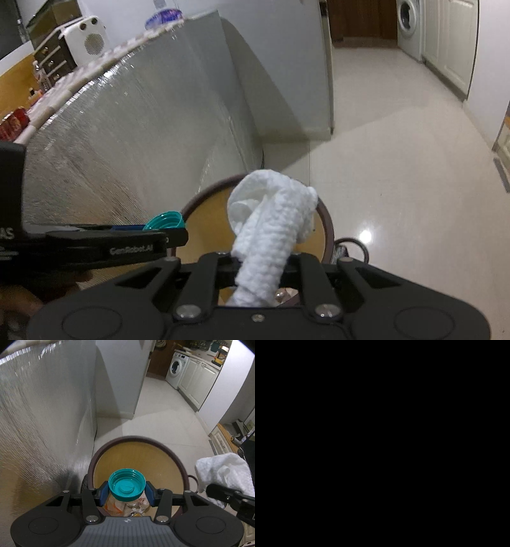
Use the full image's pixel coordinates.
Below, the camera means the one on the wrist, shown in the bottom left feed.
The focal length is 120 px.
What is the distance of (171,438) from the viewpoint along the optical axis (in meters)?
1.129

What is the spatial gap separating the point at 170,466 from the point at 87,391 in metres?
0.521

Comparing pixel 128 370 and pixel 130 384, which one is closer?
pixel 128 370

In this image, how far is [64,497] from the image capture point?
8.6 cm

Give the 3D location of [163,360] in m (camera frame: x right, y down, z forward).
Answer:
(0.873, -2.321, 2.058)

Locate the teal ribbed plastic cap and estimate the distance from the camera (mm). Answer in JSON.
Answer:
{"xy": [127, 487], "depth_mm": 156}

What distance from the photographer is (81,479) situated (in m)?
0.505

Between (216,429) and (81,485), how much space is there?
158.3 cm

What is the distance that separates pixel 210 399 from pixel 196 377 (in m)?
0.549

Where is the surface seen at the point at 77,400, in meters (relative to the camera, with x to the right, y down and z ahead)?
(-0.183, -0.203, 0.371)

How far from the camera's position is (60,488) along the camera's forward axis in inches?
10.71

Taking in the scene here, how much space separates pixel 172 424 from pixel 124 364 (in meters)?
0.846

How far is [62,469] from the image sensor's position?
0.964ft

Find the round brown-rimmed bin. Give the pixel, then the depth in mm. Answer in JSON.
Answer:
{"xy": [178, 462], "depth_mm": 308}

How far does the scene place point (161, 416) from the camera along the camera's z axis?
1312mm

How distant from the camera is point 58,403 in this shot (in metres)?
0.226

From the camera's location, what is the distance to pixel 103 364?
2.249 feet

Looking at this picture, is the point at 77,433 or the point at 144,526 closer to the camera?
the point at 144,526

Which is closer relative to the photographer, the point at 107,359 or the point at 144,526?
the point at 144,526
